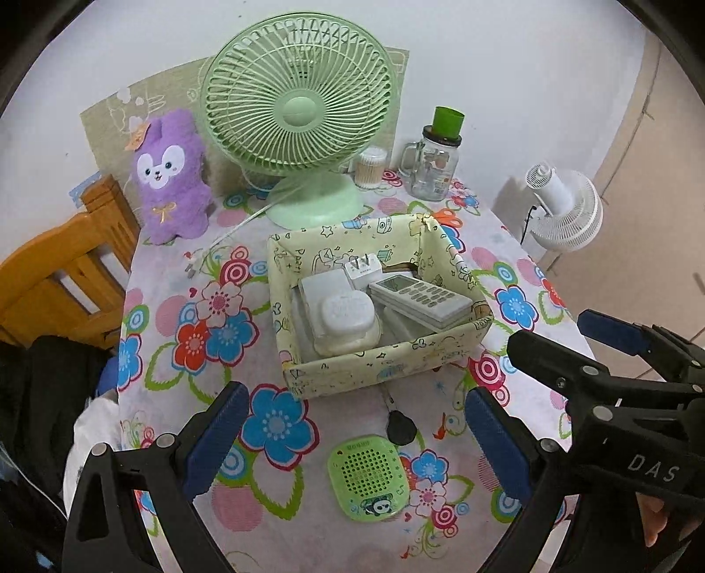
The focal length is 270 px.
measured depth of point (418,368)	273 millimetres
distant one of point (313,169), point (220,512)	point (313,169)
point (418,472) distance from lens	241 millimetres
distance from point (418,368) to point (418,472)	114 millimetres
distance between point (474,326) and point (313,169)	268 millimetres
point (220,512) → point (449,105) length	791 millimetres
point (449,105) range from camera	450 millimetres
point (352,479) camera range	230 millimetres
